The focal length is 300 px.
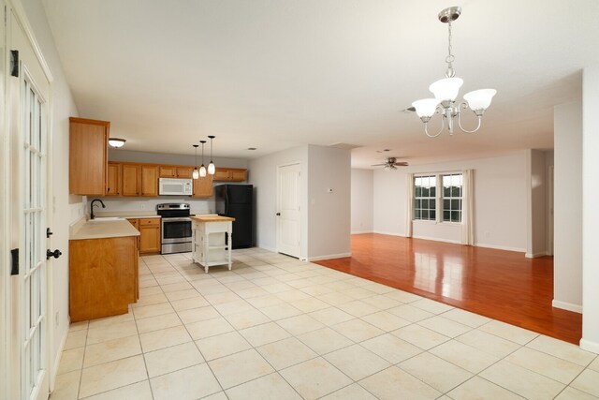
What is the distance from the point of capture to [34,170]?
1.68 m

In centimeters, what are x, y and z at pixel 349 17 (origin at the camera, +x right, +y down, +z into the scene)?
(31, -114, 185)

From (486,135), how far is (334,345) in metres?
4.56

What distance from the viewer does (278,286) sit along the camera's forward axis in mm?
4348

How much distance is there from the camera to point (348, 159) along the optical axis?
6605mm

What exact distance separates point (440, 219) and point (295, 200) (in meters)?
5.12

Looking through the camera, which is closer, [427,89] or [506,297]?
[427,89]

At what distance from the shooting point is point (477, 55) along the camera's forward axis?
7.63 feet

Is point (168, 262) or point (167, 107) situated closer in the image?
point (167, 107)

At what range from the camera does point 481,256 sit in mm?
6680

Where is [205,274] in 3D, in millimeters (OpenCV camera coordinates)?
(-1603, 1260, 5051)

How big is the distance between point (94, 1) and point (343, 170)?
207 inches

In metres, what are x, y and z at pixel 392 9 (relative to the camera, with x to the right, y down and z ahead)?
(0.56, -1.13, 1.77)

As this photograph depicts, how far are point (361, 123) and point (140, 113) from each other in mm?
3074

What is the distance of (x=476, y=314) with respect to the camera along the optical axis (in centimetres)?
334

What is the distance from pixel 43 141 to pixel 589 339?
443 centimetres

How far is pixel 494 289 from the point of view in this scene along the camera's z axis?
4.24m

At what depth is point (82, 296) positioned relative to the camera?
3.08 meters

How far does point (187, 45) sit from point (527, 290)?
5.14 m

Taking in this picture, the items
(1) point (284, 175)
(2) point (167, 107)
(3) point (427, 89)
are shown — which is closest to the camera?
(3) point (427, 89)

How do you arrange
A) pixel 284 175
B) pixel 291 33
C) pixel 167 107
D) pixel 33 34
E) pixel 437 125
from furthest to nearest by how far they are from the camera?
pixel 284 175
pixel 437 125
pixel 167 107
pixel 291 33
pixel 33 34

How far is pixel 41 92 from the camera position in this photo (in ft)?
5.79

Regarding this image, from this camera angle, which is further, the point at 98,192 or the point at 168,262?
the point at 168,262
